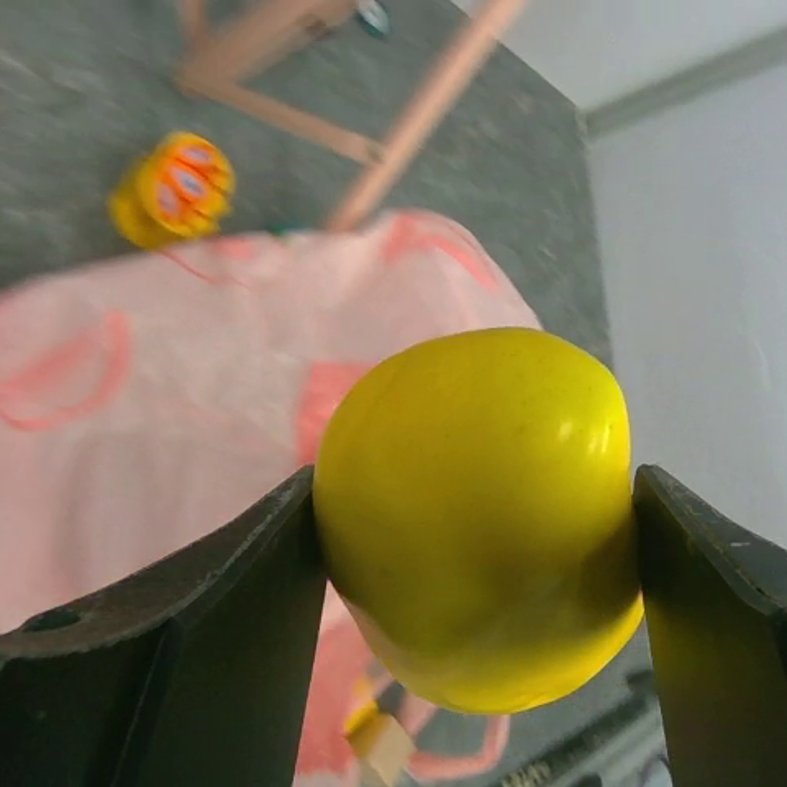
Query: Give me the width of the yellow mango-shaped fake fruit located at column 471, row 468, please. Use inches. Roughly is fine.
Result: Around 2 in
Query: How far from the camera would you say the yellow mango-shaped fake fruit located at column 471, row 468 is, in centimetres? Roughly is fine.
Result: Around 12 cm
